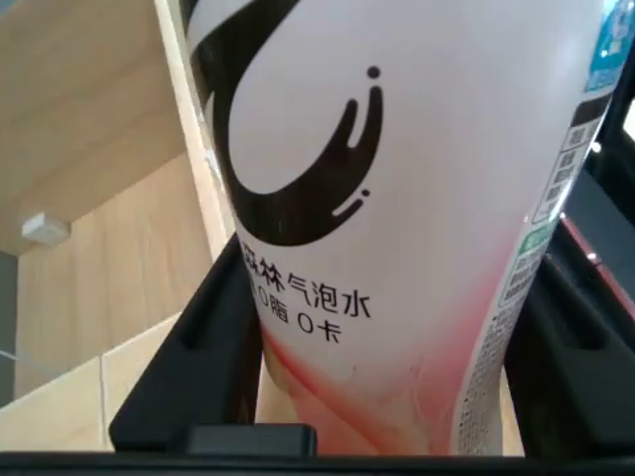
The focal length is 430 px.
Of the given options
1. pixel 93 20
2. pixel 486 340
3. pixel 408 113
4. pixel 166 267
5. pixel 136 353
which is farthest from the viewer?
pixel 166 267

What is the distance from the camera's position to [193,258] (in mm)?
1103

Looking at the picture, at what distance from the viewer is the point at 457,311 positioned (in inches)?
2.73

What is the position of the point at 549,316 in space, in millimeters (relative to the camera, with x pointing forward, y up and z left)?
(84, -16, -47)

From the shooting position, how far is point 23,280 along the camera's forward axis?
128.7 cm

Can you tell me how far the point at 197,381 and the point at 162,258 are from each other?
114.7cm

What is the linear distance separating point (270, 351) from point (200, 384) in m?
0.02

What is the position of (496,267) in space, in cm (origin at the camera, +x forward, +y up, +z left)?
(6.6, -0.5, -2.8)

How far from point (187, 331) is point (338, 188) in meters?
0.04

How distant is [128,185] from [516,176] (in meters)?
1.29

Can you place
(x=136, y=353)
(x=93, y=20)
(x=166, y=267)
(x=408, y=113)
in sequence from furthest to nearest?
(x=166, y=267) > (x=93, y=20) > (x=136, y=353) > (x=408, y=113)

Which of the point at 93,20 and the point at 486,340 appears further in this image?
the point at 93,20

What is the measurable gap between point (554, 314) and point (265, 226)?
61 millimetres

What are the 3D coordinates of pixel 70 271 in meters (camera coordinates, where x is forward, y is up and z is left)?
(1.314, -0.099, 0.720)

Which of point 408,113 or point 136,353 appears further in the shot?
point 136,353

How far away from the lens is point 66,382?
0.41 m

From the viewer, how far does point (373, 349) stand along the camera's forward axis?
0.07 meters

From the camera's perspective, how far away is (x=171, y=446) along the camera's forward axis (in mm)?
65

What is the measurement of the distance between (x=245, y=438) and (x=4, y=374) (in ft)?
4.36

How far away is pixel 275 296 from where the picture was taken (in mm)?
79

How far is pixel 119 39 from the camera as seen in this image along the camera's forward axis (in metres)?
0.93

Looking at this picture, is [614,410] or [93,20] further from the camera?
[93,20]

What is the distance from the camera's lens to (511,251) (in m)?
0.07
